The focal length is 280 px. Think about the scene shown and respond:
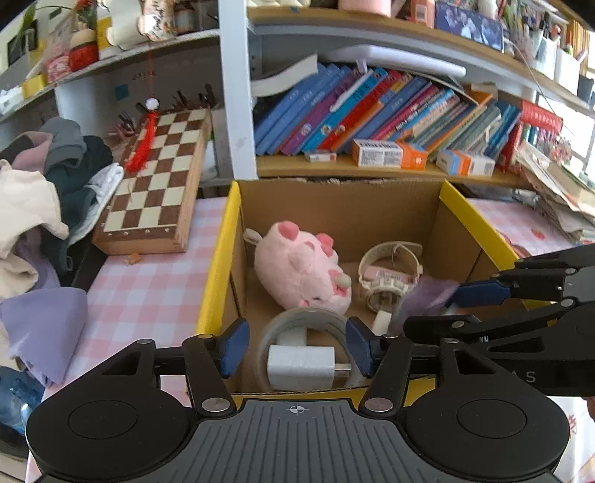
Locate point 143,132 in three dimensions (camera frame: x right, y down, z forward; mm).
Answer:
(-283, -227, 412)

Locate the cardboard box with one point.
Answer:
(334,207)

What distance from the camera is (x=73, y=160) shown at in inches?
12.80

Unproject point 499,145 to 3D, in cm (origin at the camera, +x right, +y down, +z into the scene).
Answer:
(50.4, -27.8, 51.7)

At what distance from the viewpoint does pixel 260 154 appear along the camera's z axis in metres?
0.532

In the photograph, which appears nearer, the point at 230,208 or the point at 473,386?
the point at 473,386

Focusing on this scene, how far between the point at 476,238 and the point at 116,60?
0.644 m

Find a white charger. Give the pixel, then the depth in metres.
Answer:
(302, 366), 0.195 metres

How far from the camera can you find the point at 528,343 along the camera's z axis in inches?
3.25

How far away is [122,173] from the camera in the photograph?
36.4 cm

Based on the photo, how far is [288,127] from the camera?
50.1cm

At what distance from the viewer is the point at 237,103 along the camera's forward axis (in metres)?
0.388

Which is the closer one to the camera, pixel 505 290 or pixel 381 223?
pixel 505 290

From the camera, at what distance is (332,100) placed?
1.537 feet

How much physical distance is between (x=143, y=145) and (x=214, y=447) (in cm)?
48.0

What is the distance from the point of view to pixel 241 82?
365mm

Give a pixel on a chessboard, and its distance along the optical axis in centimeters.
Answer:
(161, 185), 36.1 centimeters

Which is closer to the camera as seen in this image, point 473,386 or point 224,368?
point 473,386

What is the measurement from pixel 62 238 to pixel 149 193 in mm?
147

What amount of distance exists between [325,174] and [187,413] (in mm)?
491
